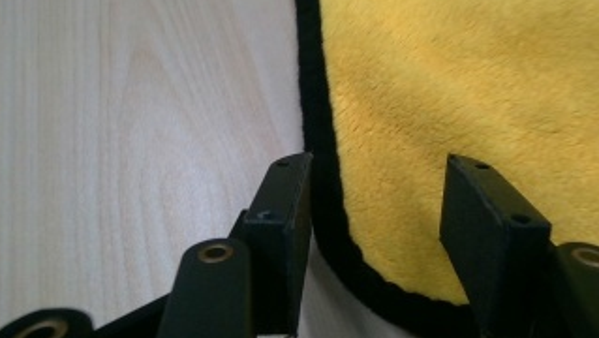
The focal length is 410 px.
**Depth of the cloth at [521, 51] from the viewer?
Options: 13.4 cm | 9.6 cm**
13.4 cm

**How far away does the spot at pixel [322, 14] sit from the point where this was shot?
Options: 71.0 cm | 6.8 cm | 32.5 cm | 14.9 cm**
14.9 cm

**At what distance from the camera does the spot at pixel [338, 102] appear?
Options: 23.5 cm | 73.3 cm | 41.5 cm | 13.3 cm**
13.3 cm

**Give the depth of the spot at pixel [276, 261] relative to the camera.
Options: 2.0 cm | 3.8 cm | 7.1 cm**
7.1 cm

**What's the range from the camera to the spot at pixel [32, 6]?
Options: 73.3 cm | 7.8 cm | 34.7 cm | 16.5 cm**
16.5 cm

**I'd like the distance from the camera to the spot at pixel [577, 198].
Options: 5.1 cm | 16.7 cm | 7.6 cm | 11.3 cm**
11.3 cm

